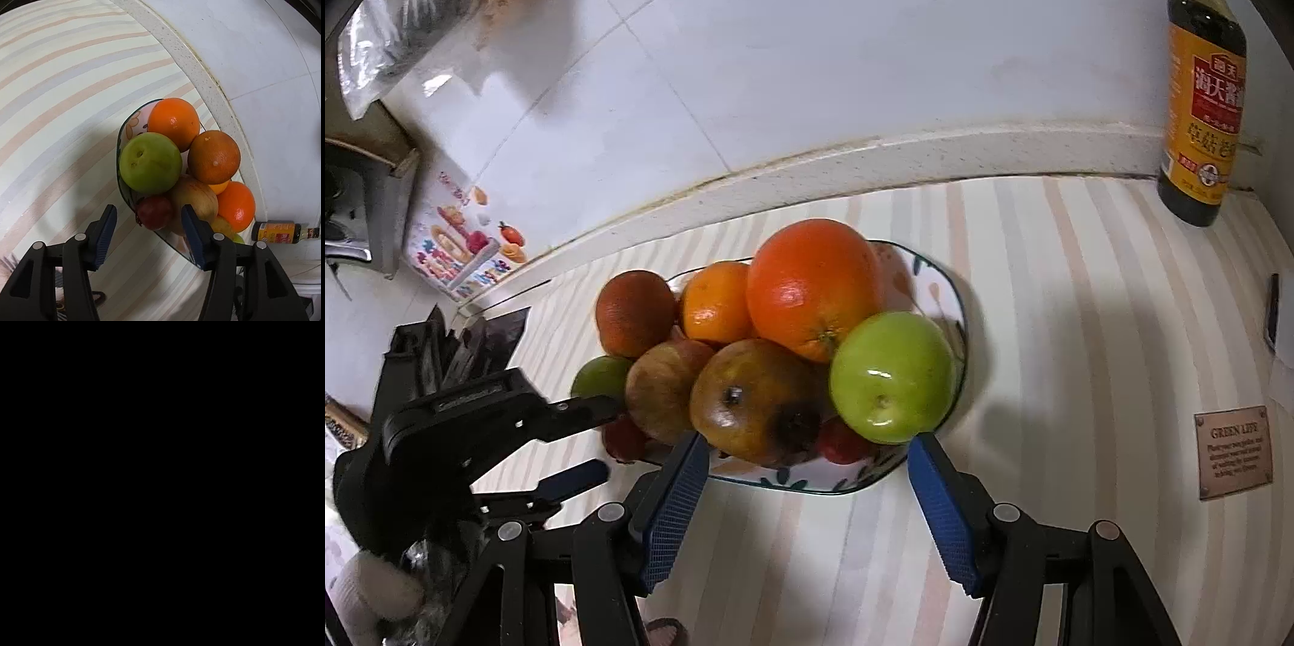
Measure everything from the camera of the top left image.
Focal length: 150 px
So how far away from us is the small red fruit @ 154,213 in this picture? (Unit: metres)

About 0.120 m.

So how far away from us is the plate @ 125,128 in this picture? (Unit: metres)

About 0.139 m.

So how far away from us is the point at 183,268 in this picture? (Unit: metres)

About 0.194 m.

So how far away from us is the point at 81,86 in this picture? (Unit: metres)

About 0.142 m.

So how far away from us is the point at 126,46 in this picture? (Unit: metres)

About 0.189 m.

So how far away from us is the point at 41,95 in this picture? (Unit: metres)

About 0.112 m.

